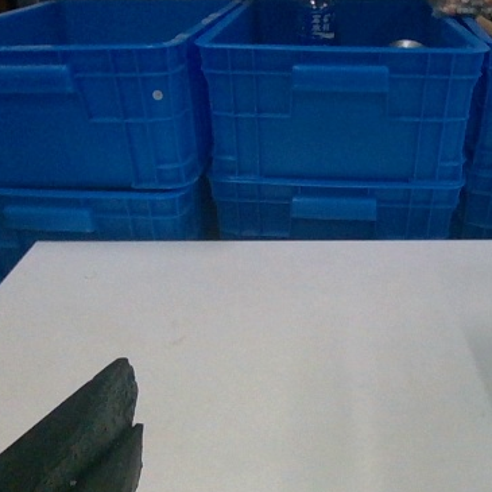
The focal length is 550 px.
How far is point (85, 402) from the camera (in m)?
0.084
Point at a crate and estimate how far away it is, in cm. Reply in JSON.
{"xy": [65, 93], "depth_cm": 55.9}
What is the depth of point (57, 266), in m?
0.582
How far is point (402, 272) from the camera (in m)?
0.579
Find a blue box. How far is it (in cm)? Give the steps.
Location: (298, 209)
Edges: (217, 206), (452, 215)
Size in pixels = sqrt((452 - 217)^2 + (215 - 206)^2) = 235 px
Actual size: about 29.1 cm
Distance = focal length * actual size / size in pixels = 550 * 29.1 / 235 = 68.1 cm
